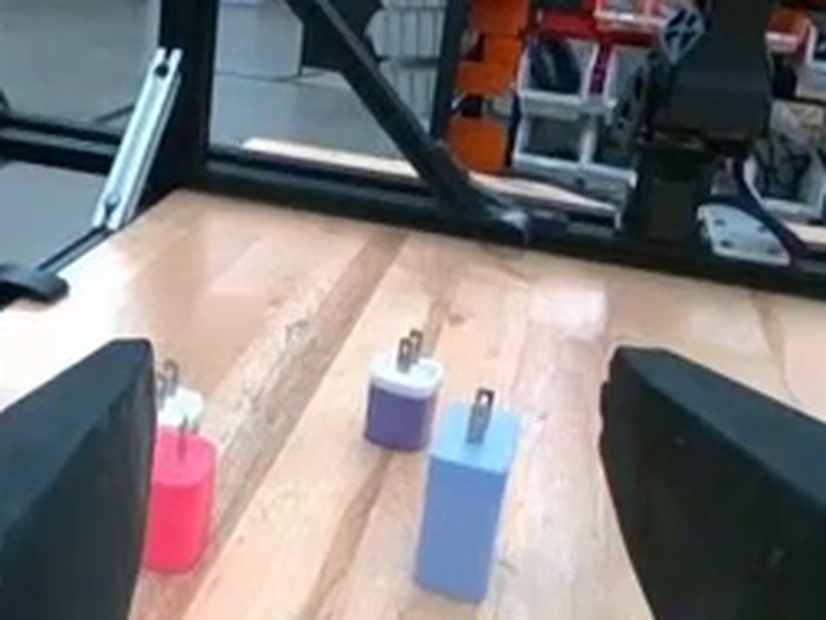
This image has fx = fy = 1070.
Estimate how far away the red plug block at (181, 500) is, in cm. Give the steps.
Actual size ≈ 5.0 cm
Endpoints: (174, 571), (188, 430)
Size in the image = √((188 - 174)² + (571 - 430)²) = 142 px
Distance from the camera = focal length × actual size / size in the image = 1070 × 5.0 / 142 = 37.7 cm
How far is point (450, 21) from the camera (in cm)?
242.6
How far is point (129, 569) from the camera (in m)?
0.094
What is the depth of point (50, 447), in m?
0.079
